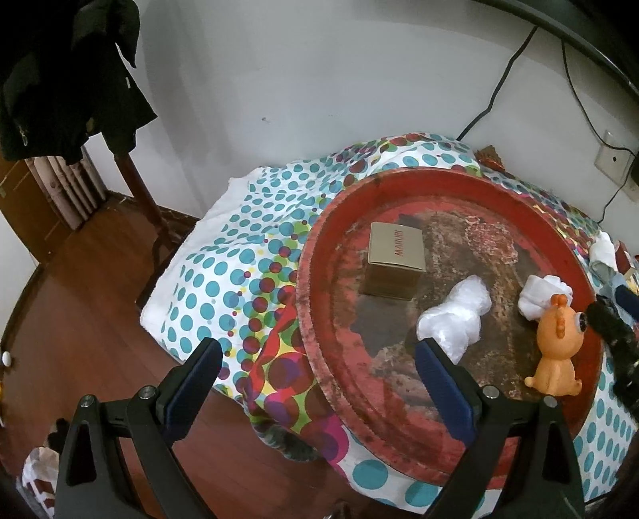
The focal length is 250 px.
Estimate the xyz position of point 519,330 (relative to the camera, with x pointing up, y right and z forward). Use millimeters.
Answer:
(-57, 190, 171)

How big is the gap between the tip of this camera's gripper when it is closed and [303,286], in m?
0.05

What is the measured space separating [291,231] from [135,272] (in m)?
1.14

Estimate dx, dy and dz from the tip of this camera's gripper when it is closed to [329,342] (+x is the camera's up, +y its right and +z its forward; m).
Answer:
(-0.019, 0.008, 0.050)

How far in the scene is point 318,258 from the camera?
0.20 metres

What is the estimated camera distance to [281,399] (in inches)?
6.25

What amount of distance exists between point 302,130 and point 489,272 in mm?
486

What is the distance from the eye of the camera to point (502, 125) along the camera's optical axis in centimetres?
28.6

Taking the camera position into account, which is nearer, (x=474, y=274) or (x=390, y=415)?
(x=390, y=415)

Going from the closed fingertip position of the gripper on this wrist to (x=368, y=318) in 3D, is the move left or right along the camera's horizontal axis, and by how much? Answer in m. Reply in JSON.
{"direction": "right", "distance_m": 0.040}

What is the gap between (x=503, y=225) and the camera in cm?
25.1

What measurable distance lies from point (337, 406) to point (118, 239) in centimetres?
176.3

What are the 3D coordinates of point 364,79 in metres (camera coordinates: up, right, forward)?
(0.358, 0.086, 0.352)

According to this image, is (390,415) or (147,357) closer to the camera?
(390,415)

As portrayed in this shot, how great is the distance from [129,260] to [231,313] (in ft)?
4.00

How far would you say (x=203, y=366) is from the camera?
0.282 ft

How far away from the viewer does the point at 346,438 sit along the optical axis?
138mm

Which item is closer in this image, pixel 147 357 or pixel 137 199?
pixel 137 199

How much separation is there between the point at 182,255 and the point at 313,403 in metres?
0.40

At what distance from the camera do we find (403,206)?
0.895 ft

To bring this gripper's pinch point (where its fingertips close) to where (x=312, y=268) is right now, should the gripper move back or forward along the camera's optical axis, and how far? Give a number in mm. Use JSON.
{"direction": "forward", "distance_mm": 57}

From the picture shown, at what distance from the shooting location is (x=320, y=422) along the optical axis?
147 mm

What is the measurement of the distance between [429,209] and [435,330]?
178 mm

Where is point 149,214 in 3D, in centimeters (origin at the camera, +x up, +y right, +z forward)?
(21.5, -64.7, 76.4)

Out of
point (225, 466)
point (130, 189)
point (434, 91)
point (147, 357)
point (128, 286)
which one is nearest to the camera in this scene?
point (434, 91)

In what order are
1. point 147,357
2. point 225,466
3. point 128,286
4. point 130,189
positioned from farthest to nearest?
point 128,286 → point 147,357 → point 130,189 → point 225,466

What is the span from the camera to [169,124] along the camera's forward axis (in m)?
0.65
